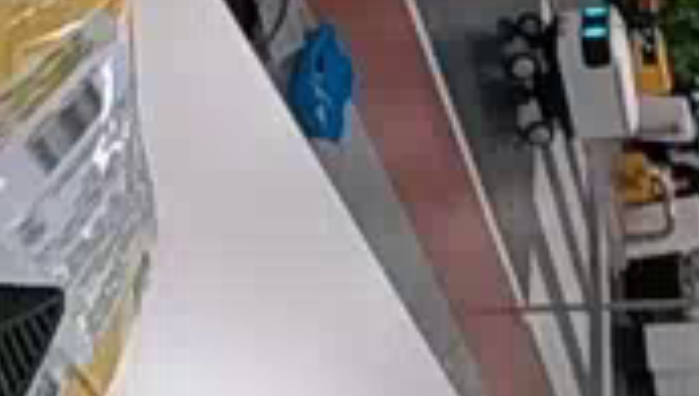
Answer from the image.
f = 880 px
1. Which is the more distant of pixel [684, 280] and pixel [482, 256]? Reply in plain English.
Pixel [684, 280] is farther.
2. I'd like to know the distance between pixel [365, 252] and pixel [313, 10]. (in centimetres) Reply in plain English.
Just about 193 cm.
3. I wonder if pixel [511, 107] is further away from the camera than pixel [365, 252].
Yes
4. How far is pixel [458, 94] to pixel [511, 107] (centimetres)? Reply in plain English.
Best guess: 127 cm.
